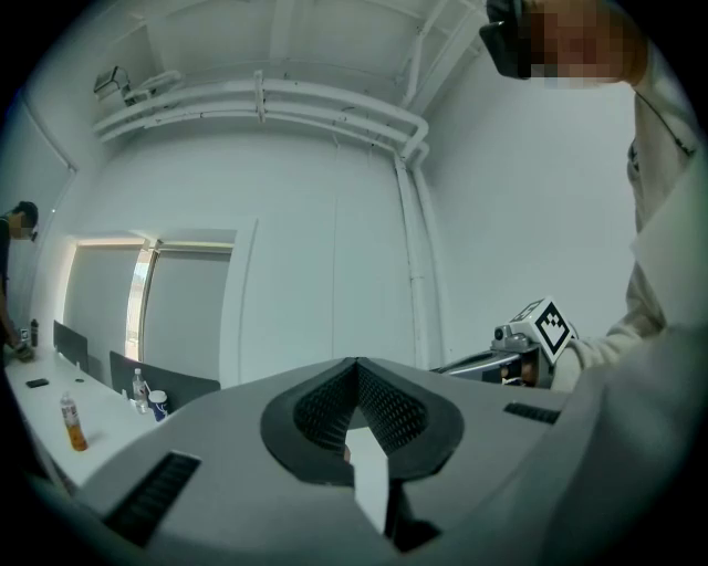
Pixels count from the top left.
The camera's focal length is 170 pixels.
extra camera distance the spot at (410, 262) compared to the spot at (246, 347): 0.39 meters
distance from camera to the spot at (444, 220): 1.12 meters
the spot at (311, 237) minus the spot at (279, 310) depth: 0.15 meters
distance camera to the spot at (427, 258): 1.07 meters
